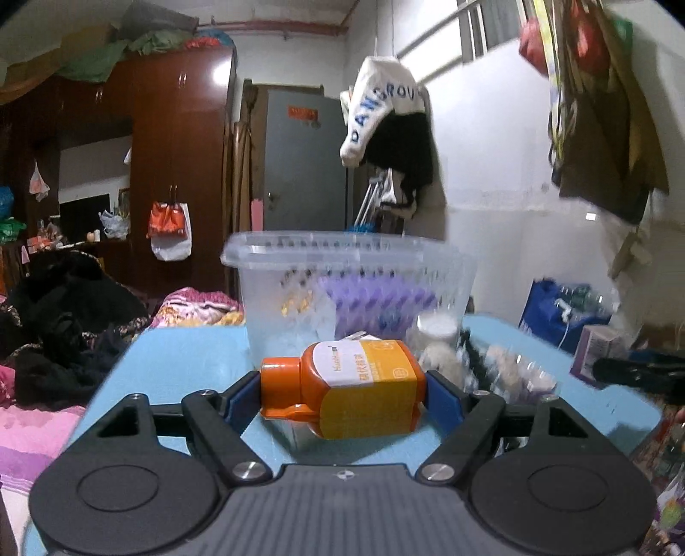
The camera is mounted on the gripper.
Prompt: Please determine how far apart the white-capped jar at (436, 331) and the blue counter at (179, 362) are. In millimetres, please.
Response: 275 mm

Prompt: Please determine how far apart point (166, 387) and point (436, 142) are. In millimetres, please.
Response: 1531 mm

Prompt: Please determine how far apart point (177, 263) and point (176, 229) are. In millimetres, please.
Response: 281 mm

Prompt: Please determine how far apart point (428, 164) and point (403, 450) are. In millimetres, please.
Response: 1463 mm

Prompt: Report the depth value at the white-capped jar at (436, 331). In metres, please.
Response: 0.263 m

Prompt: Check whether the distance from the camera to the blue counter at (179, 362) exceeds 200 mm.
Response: Yep

